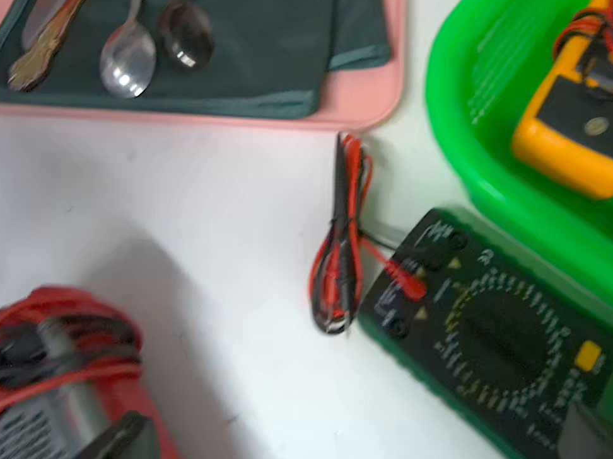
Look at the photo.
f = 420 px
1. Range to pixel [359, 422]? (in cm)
about 23.0 cm
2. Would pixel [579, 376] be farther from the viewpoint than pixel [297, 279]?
no
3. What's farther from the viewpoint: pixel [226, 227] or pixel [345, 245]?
pixel [226, 227]
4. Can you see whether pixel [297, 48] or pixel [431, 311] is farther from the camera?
pixel [297, 48]
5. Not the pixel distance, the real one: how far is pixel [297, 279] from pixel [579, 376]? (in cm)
about 15.3 cm
